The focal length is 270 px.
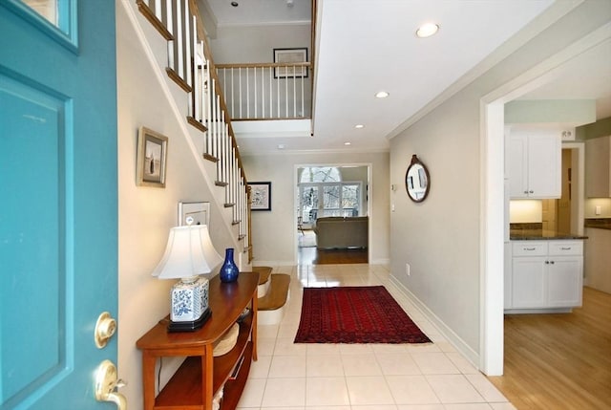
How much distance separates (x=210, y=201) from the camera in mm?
2295

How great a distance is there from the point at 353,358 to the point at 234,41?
5486mm

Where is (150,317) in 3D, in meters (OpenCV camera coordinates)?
(-0.82, 0.59, 1.42)

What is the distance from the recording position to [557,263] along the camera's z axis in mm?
2992

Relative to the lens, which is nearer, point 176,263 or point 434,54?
point 176,263

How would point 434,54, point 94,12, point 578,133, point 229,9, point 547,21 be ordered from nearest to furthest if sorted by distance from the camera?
point 94,12 < point 547,21 < point 434,54 < point 578,133 < point 229,9

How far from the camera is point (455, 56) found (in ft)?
6.37

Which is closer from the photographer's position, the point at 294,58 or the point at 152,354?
the point at 152,354

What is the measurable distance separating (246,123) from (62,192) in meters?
3.73

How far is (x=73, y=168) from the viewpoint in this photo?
1.76ft

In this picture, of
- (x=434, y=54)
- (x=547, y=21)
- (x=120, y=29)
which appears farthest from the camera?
(x=434, y=54)

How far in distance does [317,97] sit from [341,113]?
0.57 meters

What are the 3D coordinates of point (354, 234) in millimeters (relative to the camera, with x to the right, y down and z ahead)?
(1304, 785, 7152)

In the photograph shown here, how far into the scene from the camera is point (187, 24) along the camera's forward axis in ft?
6.66

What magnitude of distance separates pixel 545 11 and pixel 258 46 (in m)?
4.67

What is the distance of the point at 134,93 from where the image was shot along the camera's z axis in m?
1.29

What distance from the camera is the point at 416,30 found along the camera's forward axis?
1.63 metres

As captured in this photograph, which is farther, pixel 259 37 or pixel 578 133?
pixel 259 37

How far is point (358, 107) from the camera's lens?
2.94 meters

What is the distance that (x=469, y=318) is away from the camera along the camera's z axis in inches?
89.5

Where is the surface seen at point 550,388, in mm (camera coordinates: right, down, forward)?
(1739, 1301, 1915)

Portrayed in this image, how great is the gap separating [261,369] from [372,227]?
3919 mm

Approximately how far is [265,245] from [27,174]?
17.1 ft
